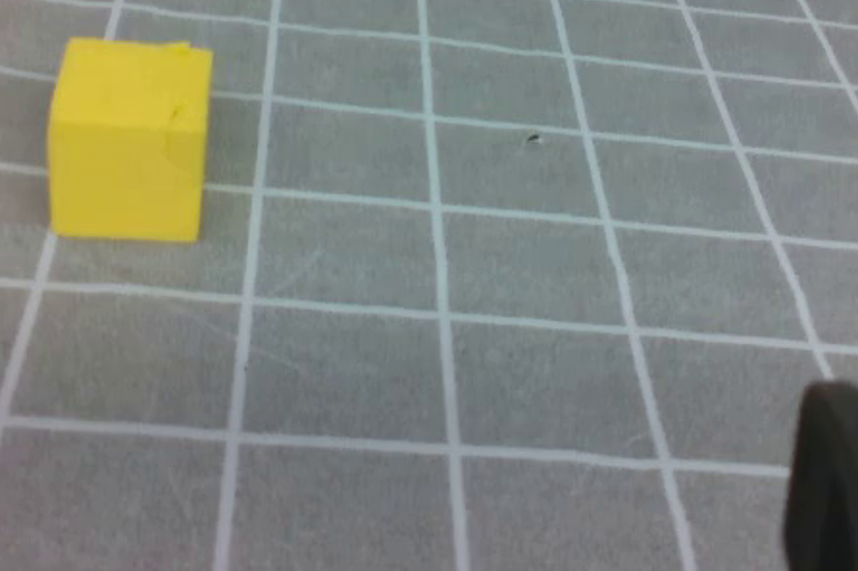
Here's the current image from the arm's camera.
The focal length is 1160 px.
Give your best guess for how wide the yellow cube at pixel (x=131, y=100) is. Give it in inches. 1.4 inches
